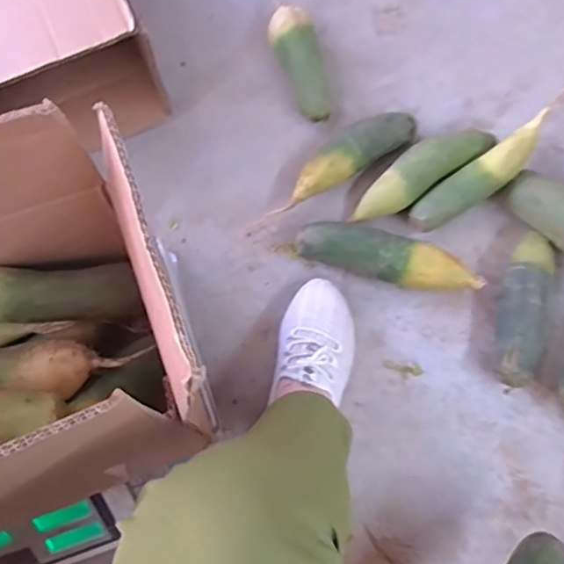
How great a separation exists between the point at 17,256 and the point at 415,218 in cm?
48.2

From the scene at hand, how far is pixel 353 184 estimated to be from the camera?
2.671 ft

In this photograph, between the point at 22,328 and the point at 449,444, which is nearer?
the point at 22,328

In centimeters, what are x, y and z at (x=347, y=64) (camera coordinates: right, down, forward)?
(9.8, -32.4, 88.9)

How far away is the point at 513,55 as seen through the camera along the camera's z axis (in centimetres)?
89.1

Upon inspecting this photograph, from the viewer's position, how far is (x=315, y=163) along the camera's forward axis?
0.771m

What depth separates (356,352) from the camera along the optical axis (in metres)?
0.743

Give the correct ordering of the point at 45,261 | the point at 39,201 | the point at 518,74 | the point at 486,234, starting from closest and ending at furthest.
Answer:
the point at 39,201 < the point at 45,261 < the point at 486,234 < the point at 518,74

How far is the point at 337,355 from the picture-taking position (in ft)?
2.255

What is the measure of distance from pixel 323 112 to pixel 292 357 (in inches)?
14.24

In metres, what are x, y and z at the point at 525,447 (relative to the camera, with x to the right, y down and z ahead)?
(0.292, 0.198, 0.716)

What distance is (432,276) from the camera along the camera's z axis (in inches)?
28.15

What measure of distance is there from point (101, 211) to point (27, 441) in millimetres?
233

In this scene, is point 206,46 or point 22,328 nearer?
point 22,328

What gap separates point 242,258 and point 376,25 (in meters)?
0.428

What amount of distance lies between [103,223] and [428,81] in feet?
1.885

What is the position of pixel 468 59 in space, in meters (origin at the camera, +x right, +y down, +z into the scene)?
(0.277, -0.330, 0.884)

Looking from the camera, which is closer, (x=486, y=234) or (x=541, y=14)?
(x=486, y=234)

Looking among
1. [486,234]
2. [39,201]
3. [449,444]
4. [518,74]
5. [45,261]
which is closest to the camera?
[39,201]

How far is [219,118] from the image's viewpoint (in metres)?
0.854

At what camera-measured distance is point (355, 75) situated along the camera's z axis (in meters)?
0.885

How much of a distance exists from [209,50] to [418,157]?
36.3 centimetres

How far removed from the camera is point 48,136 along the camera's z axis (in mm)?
412
